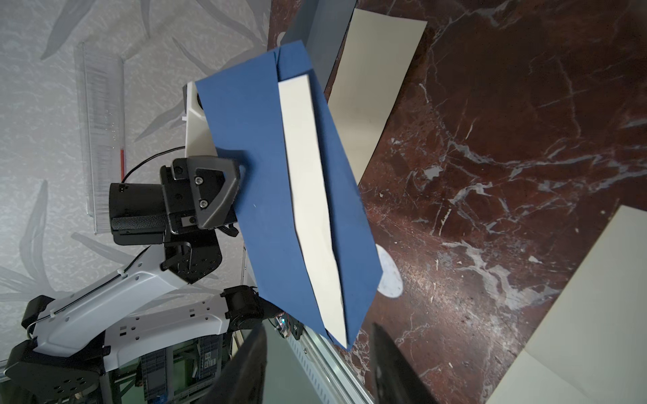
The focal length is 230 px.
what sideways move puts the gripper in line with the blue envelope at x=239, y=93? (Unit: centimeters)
Close to 5.3 centimeters to the left.
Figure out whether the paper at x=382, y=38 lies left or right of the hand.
From what I can see, right.
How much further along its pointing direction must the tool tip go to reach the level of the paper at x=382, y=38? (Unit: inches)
12.3 inches or so.
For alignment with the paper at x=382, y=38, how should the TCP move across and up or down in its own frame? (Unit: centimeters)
Shift 8.9 centimeters to the right and 13.8 centimeters up.
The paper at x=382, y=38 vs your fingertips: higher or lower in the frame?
The paper at x=382, y=38 is higher in the frame.
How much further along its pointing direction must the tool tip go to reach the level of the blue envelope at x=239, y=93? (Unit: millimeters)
106 millimeters forward.
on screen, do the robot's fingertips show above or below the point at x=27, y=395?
In the camera image, the robot's fingertips are above the point at x=27, y=395.
